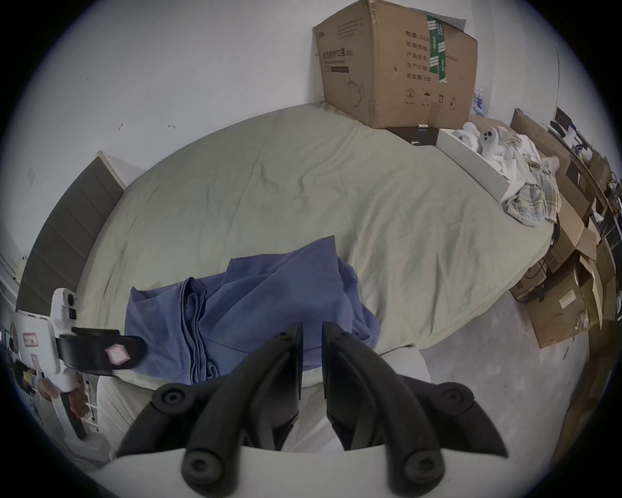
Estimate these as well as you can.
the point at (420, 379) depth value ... 15.2 cm.
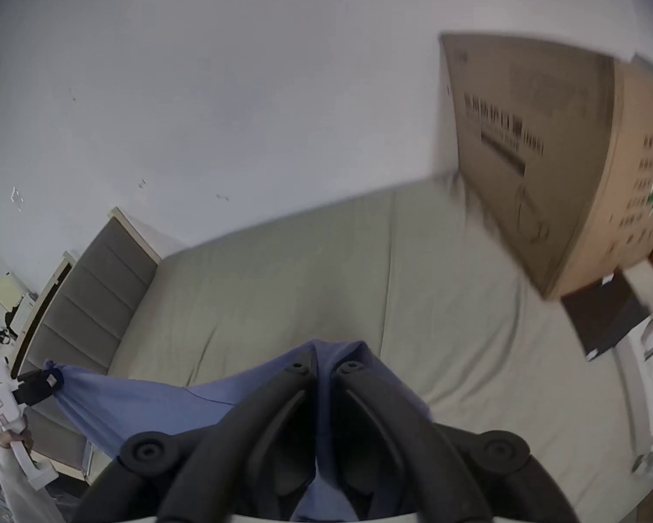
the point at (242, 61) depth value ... 55.2 cm.
